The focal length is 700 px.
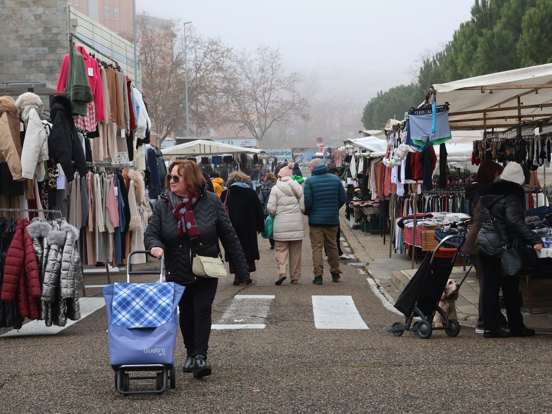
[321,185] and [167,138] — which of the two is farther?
[167,138]

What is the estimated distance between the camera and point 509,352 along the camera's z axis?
6.52 m

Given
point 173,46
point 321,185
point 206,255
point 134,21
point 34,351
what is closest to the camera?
point 206,255

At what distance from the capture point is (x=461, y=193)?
560 inches

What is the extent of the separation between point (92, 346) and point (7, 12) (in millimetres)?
28802

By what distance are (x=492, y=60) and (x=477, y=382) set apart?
3086 centimetres

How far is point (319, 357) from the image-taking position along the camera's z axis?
6.53 metres

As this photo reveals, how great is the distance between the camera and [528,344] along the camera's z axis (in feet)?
22.6

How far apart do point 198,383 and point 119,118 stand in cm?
620

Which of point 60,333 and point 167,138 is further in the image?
point 167,138

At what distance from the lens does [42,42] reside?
32.2 metres

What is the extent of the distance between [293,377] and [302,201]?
21.3ft

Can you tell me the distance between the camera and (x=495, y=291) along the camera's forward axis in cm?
739

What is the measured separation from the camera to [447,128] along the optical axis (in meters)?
9.11

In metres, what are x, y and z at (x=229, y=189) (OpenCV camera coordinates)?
(-0.84, -0.31, 12.51)

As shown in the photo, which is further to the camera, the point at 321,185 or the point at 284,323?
the point at 321,185

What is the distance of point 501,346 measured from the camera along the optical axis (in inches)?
268

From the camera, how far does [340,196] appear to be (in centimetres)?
1212

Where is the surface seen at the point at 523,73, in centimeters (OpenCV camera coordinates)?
(273, -148, 771)

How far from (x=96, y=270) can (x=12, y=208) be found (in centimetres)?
510

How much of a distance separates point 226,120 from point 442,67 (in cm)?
3102

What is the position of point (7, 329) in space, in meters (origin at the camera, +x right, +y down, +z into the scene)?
(-3.22, 1.47, 8.35)

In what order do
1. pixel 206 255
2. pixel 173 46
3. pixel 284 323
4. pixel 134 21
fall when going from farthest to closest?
1. pixel 173 46
2. pixel 134 21
3. pixel 284 323
4. pixel 206 255
